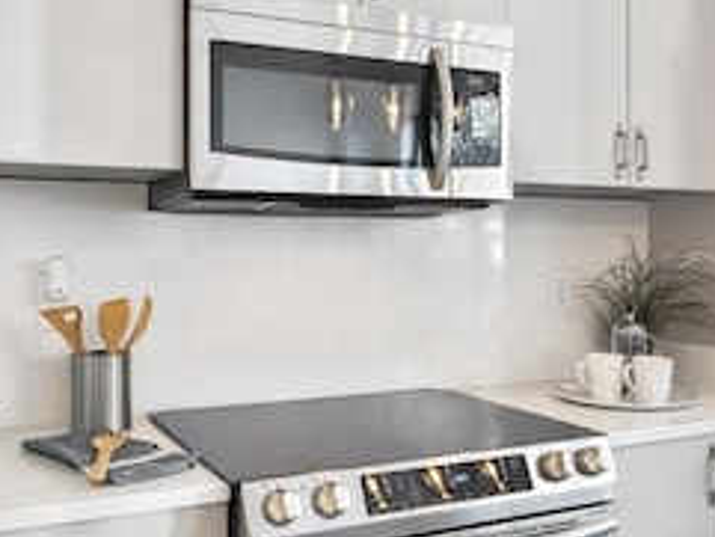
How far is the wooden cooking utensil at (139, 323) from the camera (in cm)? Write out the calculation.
Edge pixels: (150, 294), (126, 351)
Actual size ≈ 13.5 cm
Apparent size = √((150 - 126)² + (351 - 294)²) = 62 px
Focal length ≈ 910 px
Distance = focal length × actual size / apparent size = 910 × 13.5 / 62 = 198.1 cm
